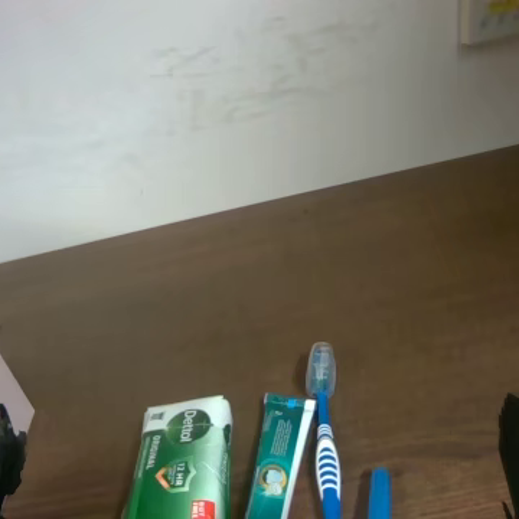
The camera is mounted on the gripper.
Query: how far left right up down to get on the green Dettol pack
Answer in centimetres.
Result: 3.1 cm left and 14.0 cm down.
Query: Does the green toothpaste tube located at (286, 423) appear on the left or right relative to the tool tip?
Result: Right.
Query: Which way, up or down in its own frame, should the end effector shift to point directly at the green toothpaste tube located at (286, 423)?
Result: Down.
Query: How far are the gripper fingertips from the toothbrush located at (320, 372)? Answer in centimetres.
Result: About 22.6 cm.
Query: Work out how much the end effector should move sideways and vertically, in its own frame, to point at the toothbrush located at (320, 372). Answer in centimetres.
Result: 5.4 cm right and 12.7 cm down.
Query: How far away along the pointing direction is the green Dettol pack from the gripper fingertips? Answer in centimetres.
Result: About 9.8 cm.
